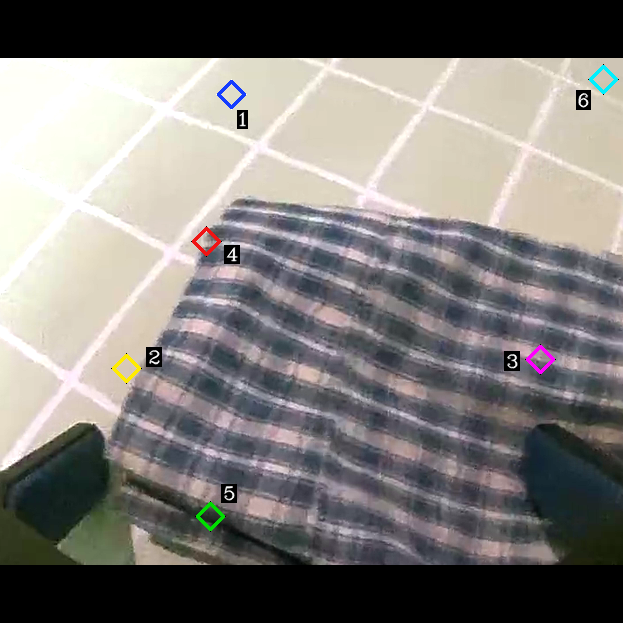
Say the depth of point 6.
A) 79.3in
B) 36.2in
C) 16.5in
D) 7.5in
D)
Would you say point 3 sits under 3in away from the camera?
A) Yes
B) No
B)
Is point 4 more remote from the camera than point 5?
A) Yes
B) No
A)
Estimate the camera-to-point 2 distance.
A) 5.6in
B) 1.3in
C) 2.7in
A)
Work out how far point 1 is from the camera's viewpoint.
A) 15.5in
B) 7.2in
B)
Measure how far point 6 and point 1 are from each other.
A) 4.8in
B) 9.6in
A)
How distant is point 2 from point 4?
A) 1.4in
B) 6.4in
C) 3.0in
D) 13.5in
A)
